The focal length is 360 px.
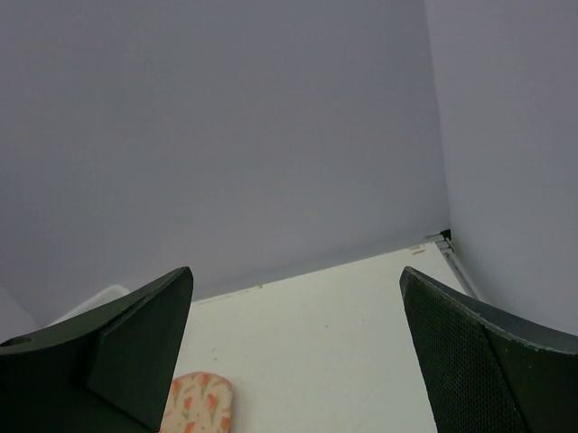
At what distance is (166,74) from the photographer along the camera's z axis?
0.698 m

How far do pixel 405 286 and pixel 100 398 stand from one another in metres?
0.108

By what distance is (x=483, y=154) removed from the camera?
1.929 feet

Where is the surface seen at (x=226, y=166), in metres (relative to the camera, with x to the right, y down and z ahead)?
(-0.157, -0.125, 0.796)

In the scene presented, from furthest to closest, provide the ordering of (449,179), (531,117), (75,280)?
(75,280), (449,179), (531,117)

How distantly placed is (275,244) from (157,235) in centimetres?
29.4

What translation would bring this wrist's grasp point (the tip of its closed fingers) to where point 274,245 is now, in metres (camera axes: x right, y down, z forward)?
(-0.055, 0.042, 0.755)

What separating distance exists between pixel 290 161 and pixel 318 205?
0.129m

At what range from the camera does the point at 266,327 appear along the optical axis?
78.4 centimetres

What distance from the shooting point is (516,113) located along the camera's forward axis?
18.21 inches

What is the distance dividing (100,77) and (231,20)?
286mm

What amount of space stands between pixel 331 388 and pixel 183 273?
1.821 feet

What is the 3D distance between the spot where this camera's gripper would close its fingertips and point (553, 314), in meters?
0.505

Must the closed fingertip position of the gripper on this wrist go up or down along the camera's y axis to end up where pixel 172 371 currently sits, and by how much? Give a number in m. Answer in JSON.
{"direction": "down", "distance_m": 0.034}

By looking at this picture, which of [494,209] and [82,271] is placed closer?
[494,209]

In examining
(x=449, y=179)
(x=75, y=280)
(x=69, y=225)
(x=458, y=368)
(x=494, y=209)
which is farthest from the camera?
(x=75, y=280)

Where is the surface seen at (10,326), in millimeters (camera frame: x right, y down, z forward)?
(-785, 285, 963)

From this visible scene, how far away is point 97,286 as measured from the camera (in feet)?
3.171

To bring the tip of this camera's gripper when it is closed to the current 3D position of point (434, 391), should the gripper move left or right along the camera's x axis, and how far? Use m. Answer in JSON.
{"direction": "right", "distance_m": 0.045}

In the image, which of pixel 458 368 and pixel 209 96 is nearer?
pixel 458 368

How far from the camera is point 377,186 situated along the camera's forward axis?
0.826 metres

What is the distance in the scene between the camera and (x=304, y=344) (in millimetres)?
713

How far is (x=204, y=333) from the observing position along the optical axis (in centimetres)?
82.8

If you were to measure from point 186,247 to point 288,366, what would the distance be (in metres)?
0.407

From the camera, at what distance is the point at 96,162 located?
0.788 m

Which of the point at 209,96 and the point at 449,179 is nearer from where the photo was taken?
the point at 209,96

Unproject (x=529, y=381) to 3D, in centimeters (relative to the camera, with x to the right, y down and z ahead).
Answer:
(4.4, 3.0, 6.5)
